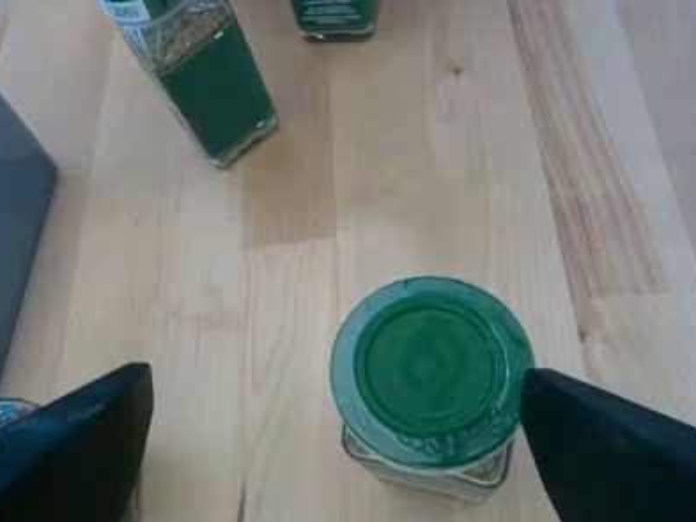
How far is the green-lidded jar near 169,9 in front of your fingers, counting only the direction they point, in m? Roughly is fine. Answer in JSON. Answer: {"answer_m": 0.14}
Need to align with the green-lidded jar near 169,9: what's my horizontal and vertical correction, in m? Roughly is fine. Answer in JSON. Use signs: + is right and down. Answer: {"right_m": -0.05, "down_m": -0.08}
